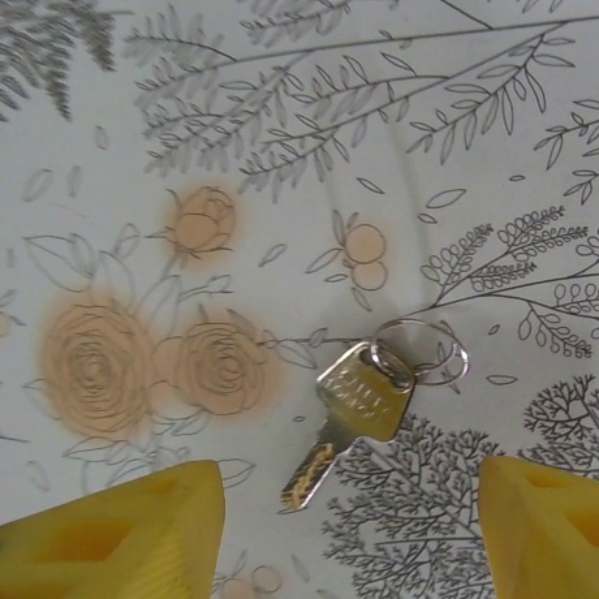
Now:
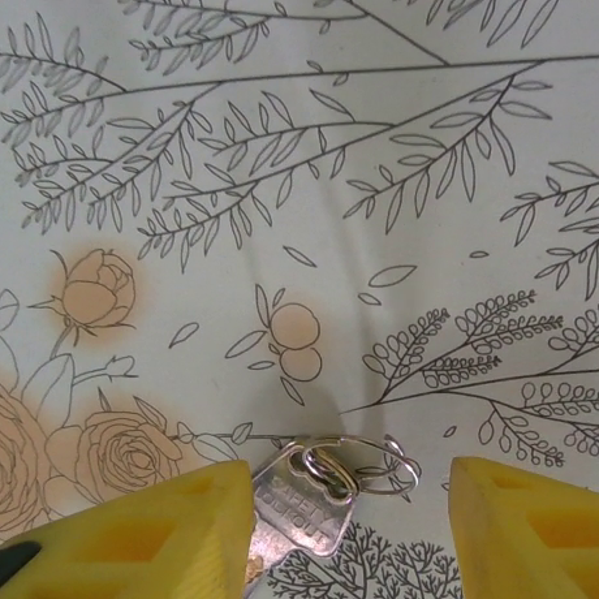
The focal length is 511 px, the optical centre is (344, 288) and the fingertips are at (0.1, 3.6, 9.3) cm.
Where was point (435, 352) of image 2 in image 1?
[481, 261]
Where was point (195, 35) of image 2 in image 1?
[292, 15]
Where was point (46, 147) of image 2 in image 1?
[169, 107]
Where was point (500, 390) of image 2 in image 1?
[536, 291]
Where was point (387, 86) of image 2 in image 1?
[442, 47]
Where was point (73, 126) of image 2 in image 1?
[192, 90]
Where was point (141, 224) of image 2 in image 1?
[242, 165]
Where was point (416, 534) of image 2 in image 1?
[464, 423]
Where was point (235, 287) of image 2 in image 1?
[317, 213]
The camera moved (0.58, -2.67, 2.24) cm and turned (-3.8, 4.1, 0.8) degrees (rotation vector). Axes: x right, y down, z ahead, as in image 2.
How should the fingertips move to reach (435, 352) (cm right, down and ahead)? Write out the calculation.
Same point in image 1: (481, 261)
Lens distortion: small
Corrected for the turn = (481, 261) rotated by (3.8, -4.1, -0.8) degrees = (443, 226)
Shift in y = 226 − 352 = -126 px
Pixels from centre = 226 − 288 = -62 px
Depth = (focal length × move down − pixels from centre × move ahead) ÷ shift = (511 × (-2.67) − (-62) × 2.24) ÷ (-126) = (-1364.37 − (-138.88)) ÷ (-126) = -1225.49 ÷ (-126) = 9.7 cm
Right of the camera = (x − centre x) × depth ÷ focal length = (435 − 344) × 9.7 ÷ 511 = 1.7 cm
Down from the camera = (y − centre y) × depth ÷ focal length = (352 − 288) × 9.7 ÷ 511 = 1.2 cm
Offset = (right, down, depth) − fingertips = (1.7, 1.2, 9.7) − (0.1, 3.6, 9.3) = (1.6, -2.4, 0.4) cm
Between the fingers? no
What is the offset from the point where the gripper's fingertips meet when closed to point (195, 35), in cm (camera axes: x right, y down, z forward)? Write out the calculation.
Same point in image 1: (292, 15)
Lens distortion: small
Corrected for the turn = (292, 15) rotated by (3.8, -4.1, -0.8) degrees = (248, -32)
Shift in y = -32 − 35 = -67 px
Pixels from centre = -32 − 288 = -320 px
Depth = (focal length × move down − pixels from centre × move ahead) ÷ shift = (511 × (-2.67) − (-320) × 2.24) ÷ (-67) = (-1364.37 − (-716.8)) ÷ (-67) = -647.57 ÷ (-67) = 9.7 cm
Right of the camera = (x − centre x) × depth ÷ focal length = (195 − 344) × 9.7 ÷ 511 = -2.8 cm
Down from the camera = (y − centre y) × depth ÷ focal length = (35 − 288) × 9.7 ÷ 511 = -4.8 cm
Offset = (right, down, depth) − fingertips = (-2.8, -4.8, 9.7) − (0.1, 3.6, 9.3) = (-2.9, -8.4, 0.4) cm
Between the fingers? no
